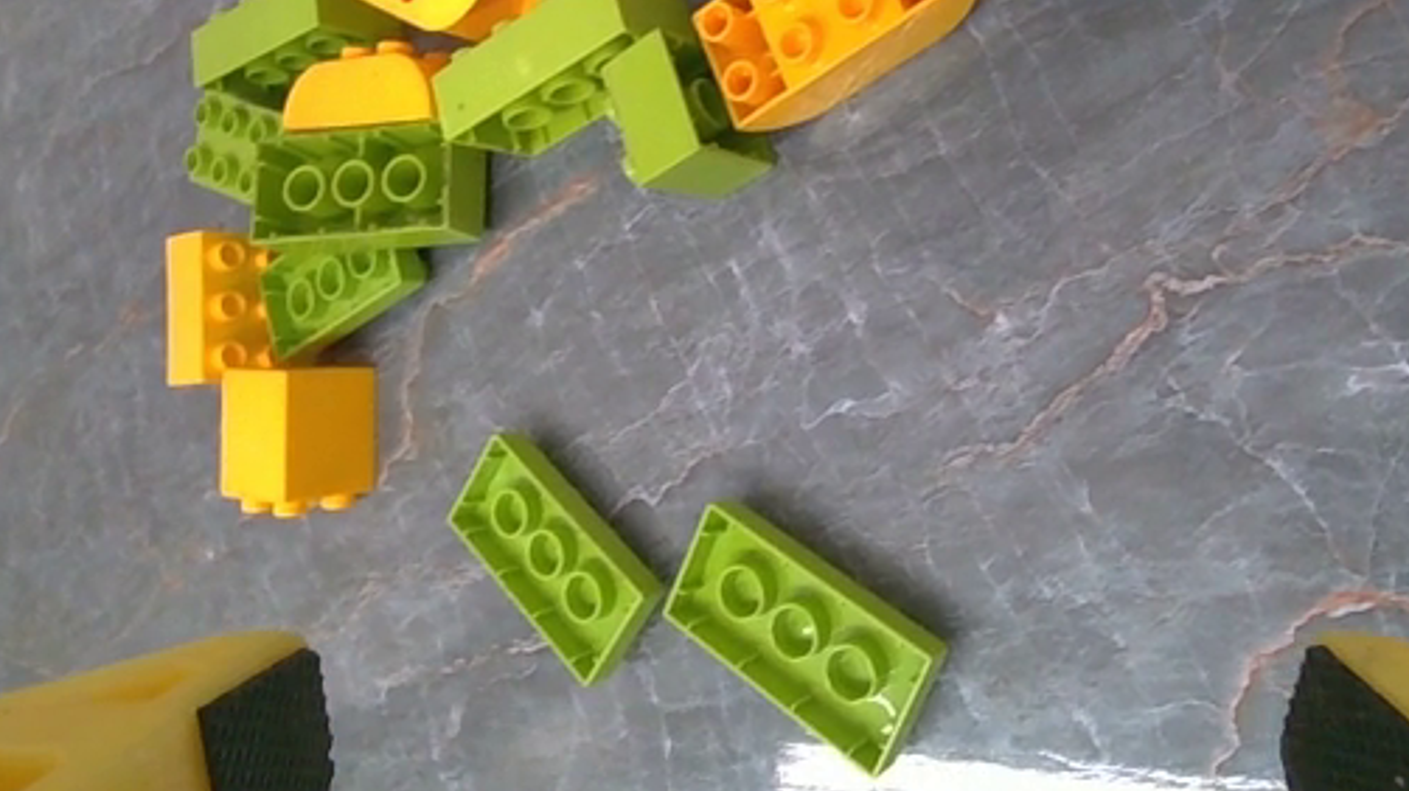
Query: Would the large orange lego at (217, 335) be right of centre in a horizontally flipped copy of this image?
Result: Yes.
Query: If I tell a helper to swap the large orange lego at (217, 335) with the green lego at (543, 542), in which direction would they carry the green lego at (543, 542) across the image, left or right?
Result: Left.
